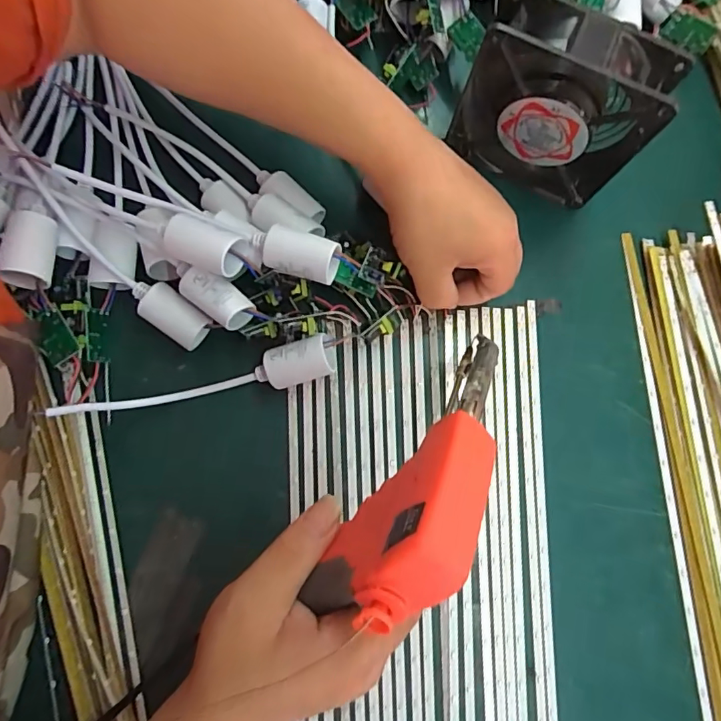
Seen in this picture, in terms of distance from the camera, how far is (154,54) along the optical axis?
31.0 centimetres

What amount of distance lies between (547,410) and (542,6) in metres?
0.257

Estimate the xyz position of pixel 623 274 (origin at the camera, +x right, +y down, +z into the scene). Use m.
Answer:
(0.205, -0.067, 0.391)

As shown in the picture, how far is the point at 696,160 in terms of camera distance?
408 millimetres

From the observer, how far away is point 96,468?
333mm

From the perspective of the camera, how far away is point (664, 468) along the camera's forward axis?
0.364 metres

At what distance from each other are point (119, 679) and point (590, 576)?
30.8cm

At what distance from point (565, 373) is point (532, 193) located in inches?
5.74

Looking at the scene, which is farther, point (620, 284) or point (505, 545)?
point (620, 284)

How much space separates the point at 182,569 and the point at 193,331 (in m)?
0.156

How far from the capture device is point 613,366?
0.374 m

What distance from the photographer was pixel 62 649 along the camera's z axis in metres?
0.307

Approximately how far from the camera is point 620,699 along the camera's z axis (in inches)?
12.78

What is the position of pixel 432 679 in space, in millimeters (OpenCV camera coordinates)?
(46, 205, 322)

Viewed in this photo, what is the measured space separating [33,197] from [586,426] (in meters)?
0.415

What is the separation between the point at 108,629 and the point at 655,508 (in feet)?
1.227

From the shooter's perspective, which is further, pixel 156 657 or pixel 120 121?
pixel 120 121

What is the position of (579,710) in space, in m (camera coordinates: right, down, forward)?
(0.141, 0.226, 0.324)

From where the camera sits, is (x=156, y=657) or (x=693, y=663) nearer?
(x=156, y=657)

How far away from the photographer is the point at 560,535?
1.146 feet

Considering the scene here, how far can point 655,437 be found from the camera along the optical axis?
36.6cm
